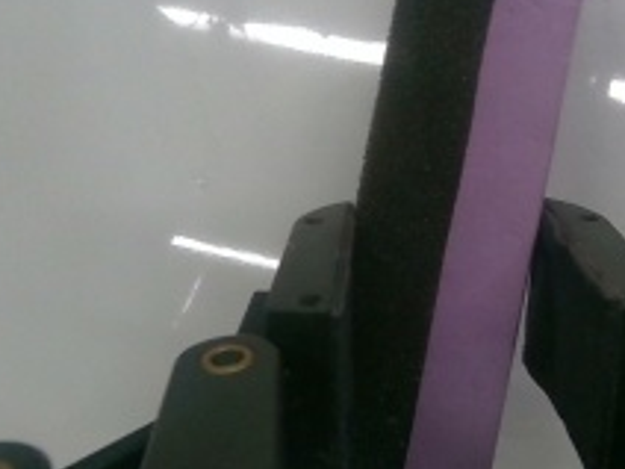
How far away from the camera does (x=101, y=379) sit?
0.169 meters

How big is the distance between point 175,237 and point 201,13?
0.055 m

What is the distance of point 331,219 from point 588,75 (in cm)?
7.4

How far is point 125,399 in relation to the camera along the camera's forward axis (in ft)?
0.548

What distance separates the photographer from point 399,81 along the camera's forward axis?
0.091 m

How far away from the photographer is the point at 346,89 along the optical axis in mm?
148

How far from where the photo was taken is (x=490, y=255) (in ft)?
0.292

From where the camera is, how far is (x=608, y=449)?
0.072 m

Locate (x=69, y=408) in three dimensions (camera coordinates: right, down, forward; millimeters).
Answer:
(-61, 44, 172)

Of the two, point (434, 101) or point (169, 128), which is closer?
point (434, 101)

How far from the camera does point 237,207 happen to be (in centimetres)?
15.7

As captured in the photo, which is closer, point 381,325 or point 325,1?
point 381,325

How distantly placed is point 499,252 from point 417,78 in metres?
0.027

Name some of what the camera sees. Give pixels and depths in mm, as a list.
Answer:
- upright black-and-purple eraser [473, 160]: 88 mm

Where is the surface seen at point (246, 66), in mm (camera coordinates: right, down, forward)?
(-15, -40, 156)

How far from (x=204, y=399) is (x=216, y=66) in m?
0.110

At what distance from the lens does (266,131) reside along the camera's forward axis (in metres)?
0.154

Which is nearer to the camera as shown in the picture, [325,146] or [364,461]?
[364,461]
